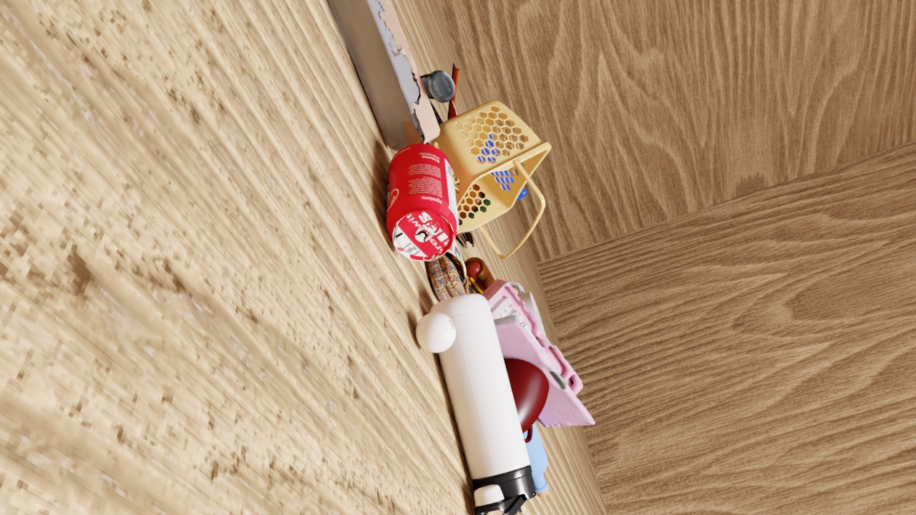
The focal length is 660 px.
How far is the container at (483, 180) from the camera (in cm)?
87.2
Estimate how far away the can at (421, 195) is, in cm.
71.2
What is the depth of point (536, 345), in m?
0.86
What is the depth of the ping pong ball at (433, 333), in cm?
65.2
